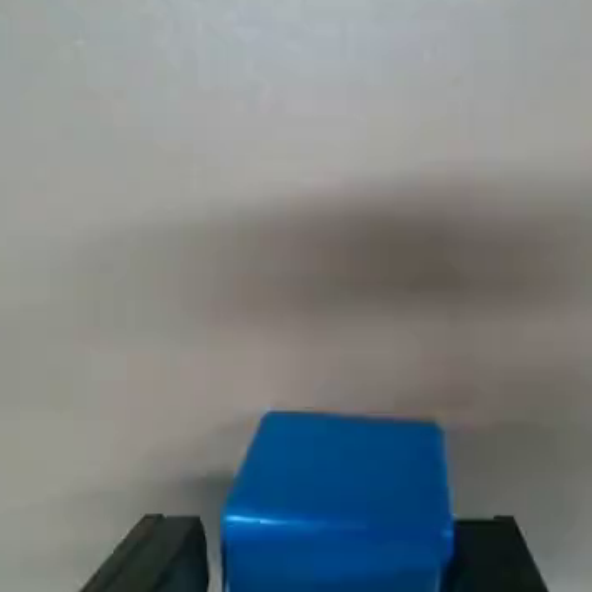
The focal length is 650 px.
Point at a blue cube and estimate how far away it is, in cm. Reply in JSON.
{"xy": [339, 511], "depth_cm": 13.6}
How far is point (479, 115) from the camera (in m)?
0.150
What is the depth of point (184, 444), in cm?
18.3
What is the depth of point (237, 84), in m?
0.149
